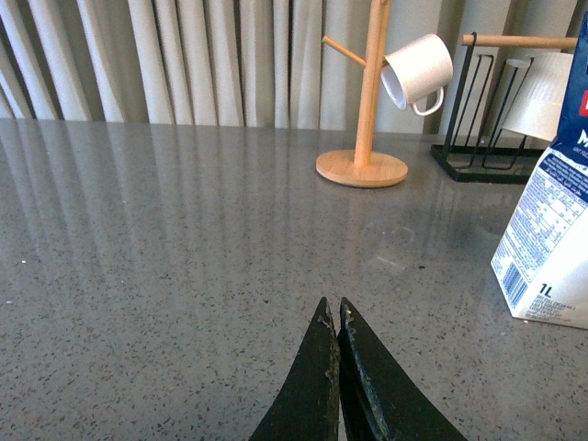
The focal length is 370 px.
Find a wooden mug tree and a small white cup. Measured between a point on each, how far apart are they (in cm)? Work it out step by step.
Wooden mug tree: at (360, 167), depth ≈ 50.5 cm
Small white cup: at (417, 71), depth ≈ 42.8 cm
Offset across the image ≈ 11.5 cm
Depth offset = 50.5 - 42.8 = 7.7 cm
Distance = √(offset across the image² + depth offset²) = √(11.5² + 7.7²) = 13.8 cm
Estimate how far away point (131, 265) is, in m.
0.31
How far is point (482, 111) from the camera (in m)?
0.65
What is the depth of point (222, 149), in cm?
60.6
